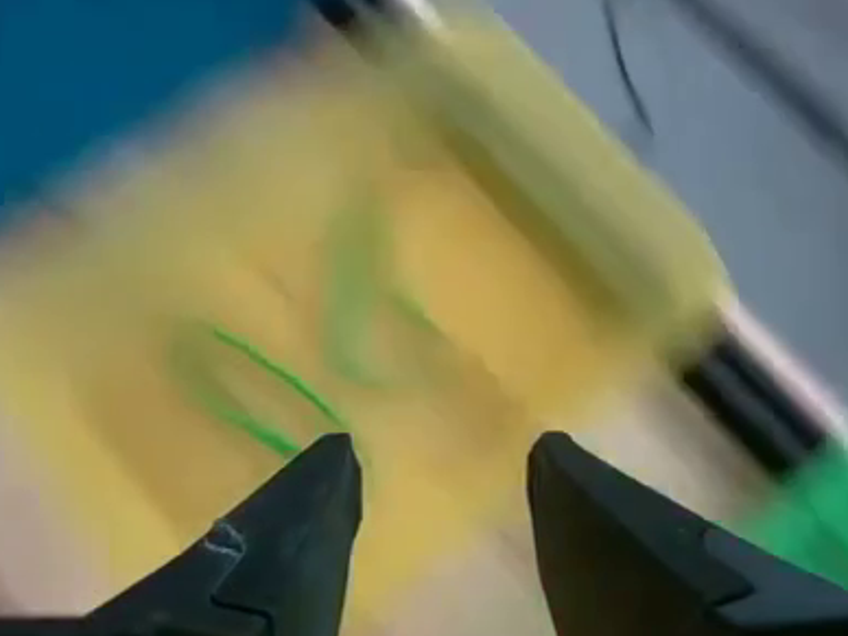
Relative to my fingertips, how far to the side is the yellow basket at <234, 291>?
left 66 mm
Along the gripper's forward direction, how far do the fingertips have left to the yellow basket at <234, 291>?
153 mm
